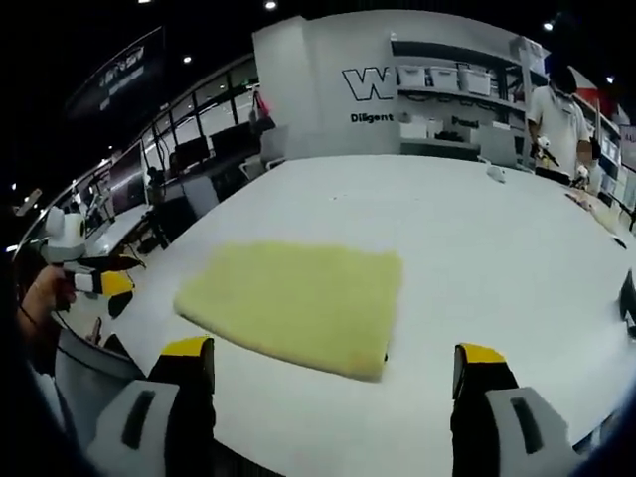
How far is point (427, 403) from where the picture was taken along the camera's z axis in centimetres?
14.3

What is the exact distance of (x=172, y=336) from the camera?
0.820ft

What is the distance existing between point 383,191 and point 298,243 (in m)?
0.284

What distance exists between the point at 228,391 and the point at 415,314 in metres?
0.243

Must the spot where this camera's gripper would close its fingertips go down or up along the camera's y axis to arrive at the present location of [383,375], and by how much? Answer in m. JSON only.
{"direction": "down", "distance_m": 0.073}

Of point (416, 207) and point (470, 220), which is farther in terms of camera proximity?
point (416, 207)

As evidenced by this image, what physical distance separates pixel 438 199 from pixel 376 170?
11.85 inches

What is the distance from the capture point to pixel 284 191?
66.7cm

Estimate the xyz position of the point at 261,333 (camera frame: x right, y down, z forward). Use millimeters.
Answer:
(-87, 109, 246)

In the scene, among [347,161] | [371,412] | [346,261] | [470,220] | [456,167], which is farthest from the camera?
[347,161]

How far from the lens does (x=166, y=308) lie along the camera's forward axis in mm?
303

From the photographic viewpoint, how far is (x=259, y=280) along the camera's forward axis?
12.80 inches

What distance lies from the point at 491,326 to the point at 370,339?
6.06 inches

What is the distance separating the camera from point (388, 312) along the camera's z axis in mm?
240

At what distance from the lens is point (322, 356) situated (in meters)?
0.210

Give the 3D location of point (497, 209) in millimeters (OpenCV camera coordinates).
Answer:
(405, -95, 380)

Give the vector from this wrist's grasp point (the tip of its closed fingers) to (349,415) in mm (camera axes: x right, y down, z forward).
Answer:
(7, 102, 23)

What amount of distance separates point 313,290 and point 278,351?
3.94 inches

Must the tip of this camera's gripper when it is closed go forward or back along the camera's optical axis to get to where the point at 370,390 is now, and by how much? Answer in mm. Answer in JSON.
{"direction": "forward", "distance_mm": 42}

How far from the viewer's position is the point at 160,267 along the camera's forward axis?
42.9 centimetres

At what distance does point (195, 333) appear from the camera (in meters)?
0.254

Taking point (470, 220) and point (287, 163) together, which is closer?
point (470, 220)

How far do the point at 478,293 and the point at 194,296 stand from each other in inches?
18.06

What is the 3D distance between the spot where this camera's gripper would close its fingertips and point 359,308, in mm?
130

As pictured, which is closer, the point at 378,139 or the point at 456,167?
the point at 456,167

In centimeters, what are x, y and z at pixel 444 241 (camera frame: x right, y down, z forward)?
(20.0, -1.2, 32.6)

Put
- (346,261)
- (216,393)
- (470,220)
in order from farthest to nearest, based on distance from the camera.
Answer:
1. (470,220)
2. (346,261)
3. (216,393)
